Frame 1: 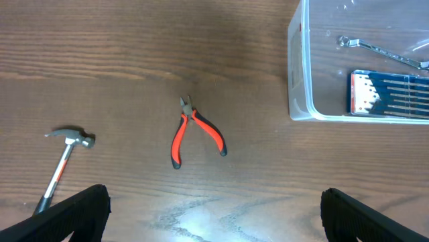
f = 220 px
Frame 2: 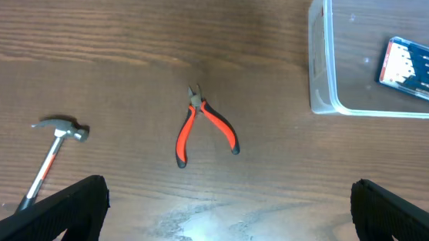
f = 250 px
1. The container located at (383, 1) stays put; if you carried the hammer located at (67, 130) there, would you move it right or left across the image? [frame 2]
right
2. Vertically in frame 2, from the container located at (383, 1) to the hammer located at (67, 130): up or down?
down
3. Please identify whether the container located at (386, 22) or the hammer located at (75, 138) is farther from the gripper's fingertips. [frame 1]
container
